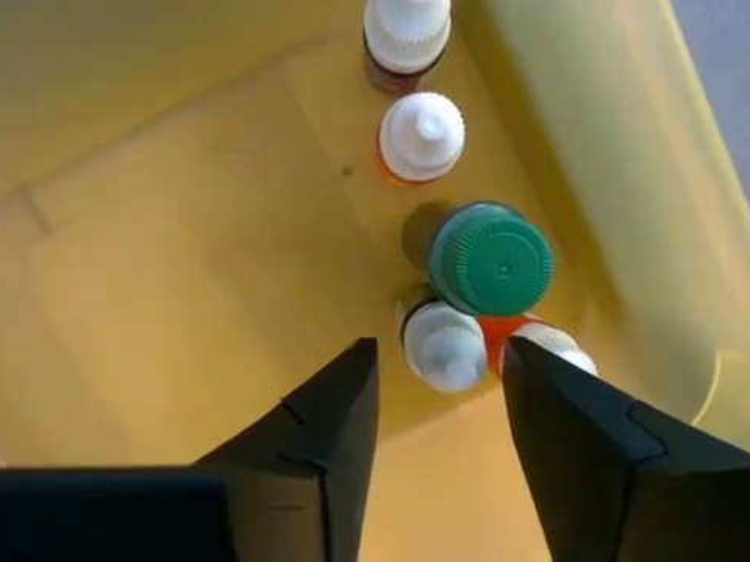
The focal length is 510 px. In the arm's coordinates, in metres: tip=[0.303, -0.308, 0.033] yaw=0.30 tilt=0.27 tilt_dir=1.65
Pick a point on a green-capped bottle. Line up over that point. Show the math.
Green-capped bottle: at (489, 263)
Going straight down, the gripper lands at: (450, 365)
Gap right in the image: about 0.001 m
Gap up in the image: about 0.024 m
Image right, in the arm's axes = (cos(yaw), sin(yaw)) = (cos(0.30), sin(0.30)) = (0.955, 0.296)
Image up, in the arm's axes = (-sin(yaw), cos(yaw)) = (-0.296, 0.955)
Move = gap right * image right + gap up * image up = 0.001 * (0.955, 0.296) + 0.024 * (-0.296, 0.955) = (-0.006, 0.023) m
Goal = tip + move = (0.303, -0.308) + (-0.006, 0.023) = (0.297, -0.285) m
Distance to move = sqrt((-0.006)^2 + 0.023^2) = 0.024 m
Already lined up (within 0.02 m)? 0.024 >= 0.02, so no
